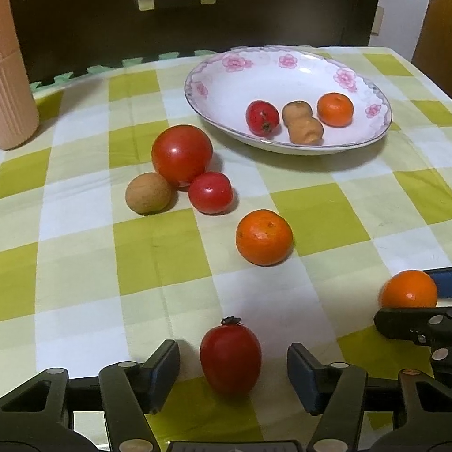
object width the small red tomato = 3.0 centimeters
sensor-to-small red tomato distance = 14.0 centimeters
